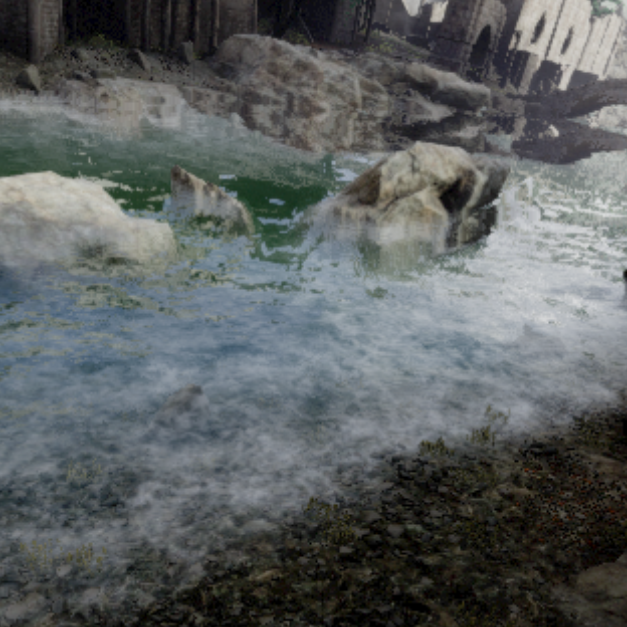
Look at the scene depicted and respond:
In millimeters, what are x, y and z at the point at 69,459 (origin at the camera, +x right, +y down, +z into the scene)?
(-3307, 1983, 8416)

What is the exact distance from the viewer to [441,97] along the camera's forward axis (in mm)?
46667

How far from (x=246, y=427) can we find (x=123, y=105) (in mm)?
23011

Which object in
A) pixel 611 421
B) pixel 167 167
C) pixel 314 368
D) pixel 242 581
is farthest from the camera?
pixel 167 167

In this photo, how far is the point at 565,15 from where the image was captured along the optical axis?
2939 inches

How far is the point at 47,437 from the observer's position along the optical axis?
893cm

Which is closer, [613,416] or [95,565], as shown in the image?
[95,565]

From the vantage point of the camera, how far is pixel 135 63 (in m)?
34.0

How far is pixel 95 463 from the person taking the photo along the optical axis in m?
8.35

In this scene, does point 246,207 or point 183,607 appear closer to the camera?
point 183,607

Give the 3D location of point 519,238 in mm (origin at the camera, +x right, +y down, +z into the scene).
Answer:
(7875, -2753, 25524)

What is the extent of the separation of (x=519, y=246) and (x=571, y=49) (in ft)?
216

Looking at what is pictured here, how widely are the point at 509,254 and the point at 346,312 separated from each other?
946 cm

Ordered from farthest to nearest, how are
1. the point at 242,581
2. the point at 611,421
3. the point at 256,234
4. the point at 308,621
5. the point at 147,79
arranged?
the point at 147,79
the point at 256,234
the point at 611,421
the point at 242,581
the point at 308,621

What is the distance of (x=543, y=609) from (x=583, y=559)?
42.6 inches

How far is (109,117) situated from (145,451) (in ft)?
74.3

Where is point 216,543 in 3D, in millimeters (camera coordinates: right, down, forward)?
(-1074, 2534, 6764)

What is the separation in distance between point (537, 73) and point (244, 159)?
57.6 m

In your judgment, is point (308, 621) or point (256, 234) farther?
point (256, 234)

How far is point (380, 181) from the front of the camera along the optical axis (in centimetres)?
1919

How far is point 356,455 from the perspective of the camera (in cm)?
888

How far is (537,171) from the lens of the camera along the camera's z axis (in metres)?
40.3

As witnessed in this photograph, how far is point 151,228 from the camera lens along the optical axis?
52.5ft
